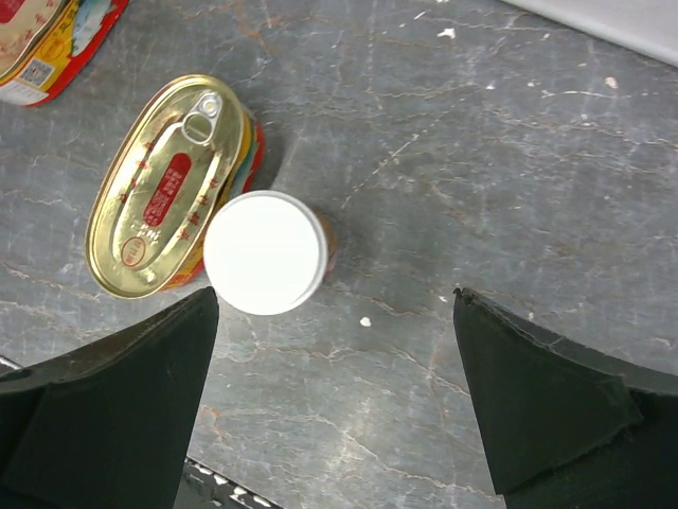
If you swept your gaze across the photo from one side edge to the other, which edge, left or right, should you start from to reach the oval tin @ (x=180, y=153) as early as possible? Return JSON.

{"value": "left"}

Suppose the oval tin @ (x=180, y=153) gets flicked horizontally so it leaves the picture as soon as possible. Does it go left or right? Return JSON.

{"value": "left"}

